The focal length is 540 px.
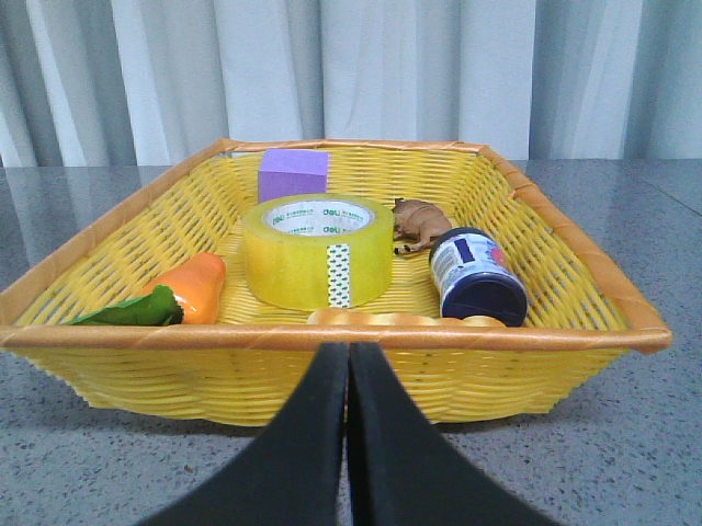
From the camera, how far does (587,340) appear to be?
0.213m

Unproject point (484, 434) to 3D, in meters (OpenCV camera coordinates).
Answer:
(0.067, 0.091, 0.268)

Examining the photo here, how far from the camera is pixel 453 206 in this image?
0.553 metres

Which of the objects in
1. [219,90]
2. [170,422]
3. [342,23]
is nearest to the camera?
[170,422]

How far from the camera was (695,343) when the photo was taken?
336 millimetres

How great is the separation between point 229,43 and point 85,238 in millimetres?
478

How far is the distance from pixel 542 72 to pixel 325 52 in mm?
289

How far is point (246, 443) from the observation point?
0.267 metres

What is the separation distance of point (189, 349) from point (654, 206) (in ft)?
1.717

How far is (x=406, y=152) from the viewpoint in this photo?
565 mm

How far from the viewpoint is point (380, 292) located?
0.385 meters

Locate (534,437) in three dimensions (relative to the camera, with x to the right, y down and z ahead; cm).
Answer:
(9.1, 9.2, 26.6)

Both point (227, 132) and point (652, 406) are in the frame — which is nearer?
point (652, 406)

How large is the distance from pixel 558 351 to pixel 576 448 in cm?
7.4

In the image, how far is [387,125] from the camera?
2.410 feet

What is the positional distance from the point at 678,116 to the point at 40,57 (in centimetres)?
84.8

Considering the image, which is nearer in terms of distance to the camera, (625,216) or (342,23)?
(625,216)

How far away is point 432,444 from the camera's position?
0.245 feet

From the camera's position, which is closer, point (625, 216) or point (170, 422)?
point (170, 422)

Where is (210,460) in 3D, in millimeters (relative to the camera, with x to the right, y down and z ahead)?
(-65, 99, 255)

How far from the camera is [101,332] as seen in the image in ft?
0.704

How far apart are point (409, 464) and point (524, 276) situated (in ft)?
0.972

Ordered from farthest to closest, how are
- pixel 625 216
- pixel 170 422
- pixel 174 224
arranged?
pixel 625 216 > pixel 174 224 > pixel 170 422
